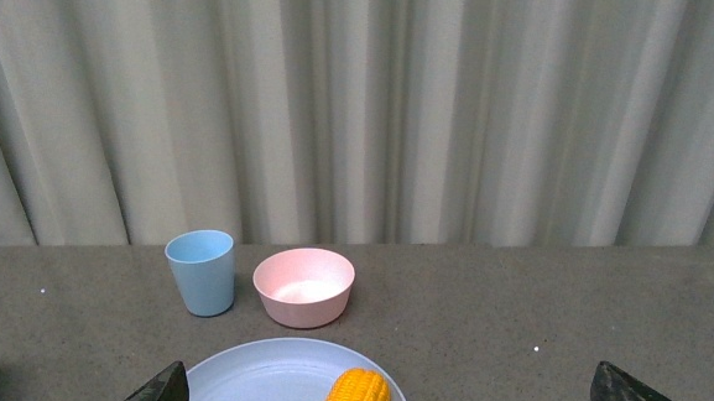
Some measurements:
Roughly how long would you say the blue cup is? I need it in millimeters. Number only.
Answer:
103
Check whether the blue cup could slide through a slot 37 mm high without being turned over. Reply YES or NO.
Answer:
NO
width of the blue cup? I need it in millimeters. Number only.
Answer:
67
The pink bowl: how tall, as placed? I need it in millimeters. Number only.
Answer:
43
